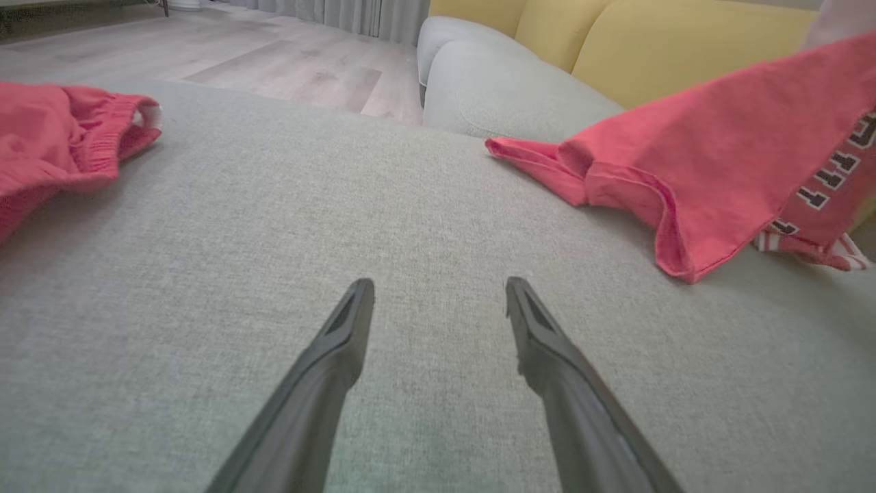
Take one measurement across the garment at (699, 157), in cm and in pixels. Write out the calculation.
Physical span ~ 12.9 cm
Edge pixels: (682, 93), (728, 259)
Span in the image = sqrt((728 - 682)**2 + (259 - 93)**2) = 172 px
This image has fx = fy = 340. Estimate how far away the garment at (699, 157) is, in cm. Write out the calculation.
Depth = focal length * physical span / span in the image = 340 * 12.9 / 172 = 25.5 cm
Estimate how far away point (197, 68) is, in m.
1.44
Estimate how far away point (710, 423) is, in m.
0.15
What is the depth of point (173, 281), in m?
0.15
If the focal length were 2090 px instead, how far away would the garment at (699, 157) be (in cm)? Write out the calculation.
Depth = focal length * physical span / span in the image = 2090 * 12.9 / 172 = 156.8 cm
